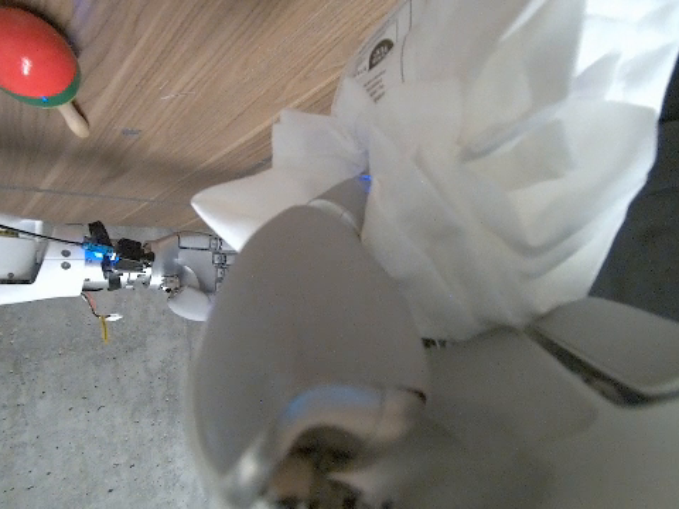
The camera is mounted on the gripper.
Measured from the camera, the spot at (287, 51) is 325 millimetres away.
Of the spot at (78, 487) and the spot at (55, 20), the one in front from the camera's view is the spot at (55, 20).
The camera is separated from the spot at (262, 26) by 289 millimetres.
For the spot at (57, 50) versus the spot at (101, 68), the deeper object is the spot at (101, 68).
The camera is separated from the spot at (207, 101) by 378 millimetres.
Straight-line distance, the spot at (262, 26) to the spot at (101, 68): 161 millimetres.
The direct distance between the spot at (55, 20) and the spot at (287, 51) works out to 186 millimetres.
